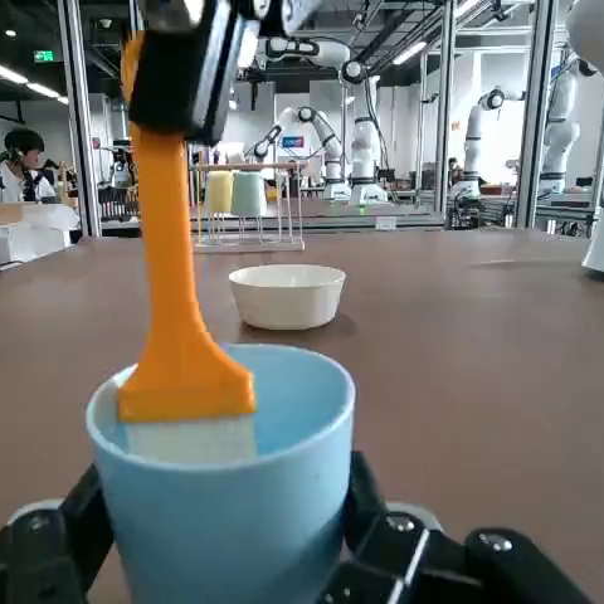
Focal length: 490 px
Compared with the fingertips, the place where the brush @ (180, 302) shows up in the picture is higher.
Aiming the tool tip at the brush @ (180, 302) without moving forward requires 1 cm left and 6 cm up.
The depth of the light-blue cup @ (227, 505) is 10 cm.
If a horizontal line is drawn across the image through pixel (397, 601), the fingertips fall above it.
